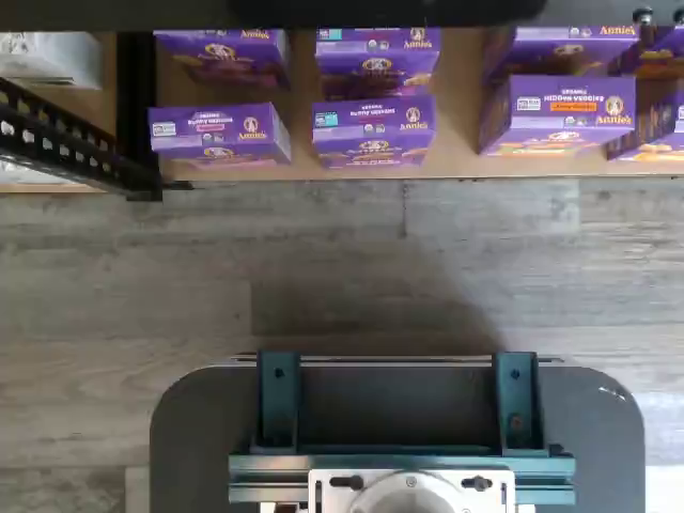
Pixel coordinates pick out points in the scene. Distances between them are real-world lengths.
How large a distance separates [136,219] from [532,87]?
621 millimetres

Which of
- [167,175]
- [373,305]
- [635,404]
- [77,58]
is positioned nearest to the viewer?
[635,404]

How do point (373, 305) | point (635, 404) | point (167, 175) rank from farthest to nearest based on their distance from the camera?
point (373, 305)
point (167, 175)
point (635, 404)

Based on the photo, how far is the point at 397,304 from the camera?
3.252 ft

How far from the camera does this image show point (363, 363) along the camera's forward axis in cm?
67.1

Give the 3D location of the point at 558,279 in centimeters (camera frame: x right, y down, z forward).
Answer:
(31.5, 1.7, 98.3)

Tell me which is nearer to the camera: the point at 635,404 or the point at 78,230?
the point at 635,404

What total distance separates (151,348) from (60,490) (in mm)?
263

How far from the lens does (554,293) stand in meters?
0.983

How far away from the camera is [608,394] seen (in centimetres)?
65.7

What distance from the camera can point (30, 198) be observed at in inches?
39.69

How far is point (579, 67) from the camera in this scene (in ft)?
2.661

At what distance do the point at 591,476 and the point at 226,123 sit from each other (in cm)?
53.6

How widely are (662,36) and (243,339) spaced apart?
2.264 feet

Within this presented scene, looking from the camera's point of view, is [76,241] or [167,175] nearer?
[167,175]

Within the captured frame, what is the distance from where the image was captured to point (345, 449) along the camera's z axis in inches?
24.21

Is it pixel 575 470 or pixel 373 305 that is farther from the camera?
pixel 373 305

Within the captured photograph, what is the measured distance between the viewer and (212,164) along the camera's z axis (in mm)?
866

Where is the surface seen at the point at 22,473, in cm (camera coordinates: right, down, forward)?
(-51.4, 32.2, 101.5)

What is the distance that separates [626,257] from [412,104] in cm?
46.9

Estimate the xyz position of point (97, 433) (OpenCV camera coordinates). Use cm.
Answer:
(-39.4, 25.7, 100.9)

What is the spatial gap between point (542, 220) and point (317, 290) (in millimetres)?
359

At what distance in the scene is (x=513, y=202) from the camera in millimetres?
983
